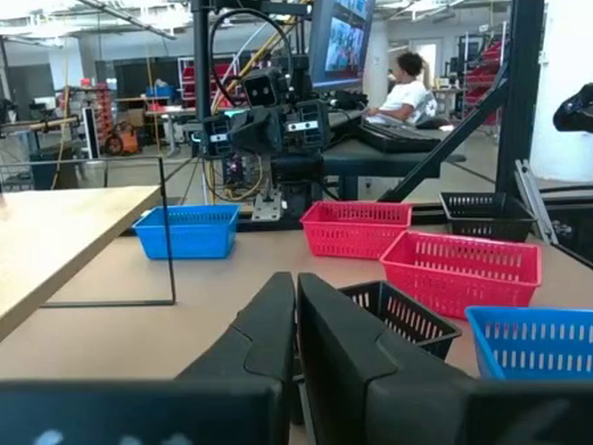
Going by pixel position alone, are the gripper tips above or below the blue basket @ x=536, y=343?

Above.

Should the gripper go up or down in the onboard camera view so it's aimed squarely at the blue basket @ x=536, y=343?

Down.

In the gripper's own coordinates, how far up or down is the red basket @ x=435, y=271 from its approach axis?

Down 150 mm.

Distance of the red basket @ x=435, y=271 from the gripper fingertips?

379 mm.

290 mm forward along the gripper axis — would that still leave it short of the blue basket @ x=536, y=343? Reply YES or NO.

NO.

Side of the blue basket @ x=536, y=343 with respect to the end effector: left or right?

Right.

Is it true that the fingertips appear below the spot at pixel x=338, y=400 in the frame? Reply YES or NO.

NO.

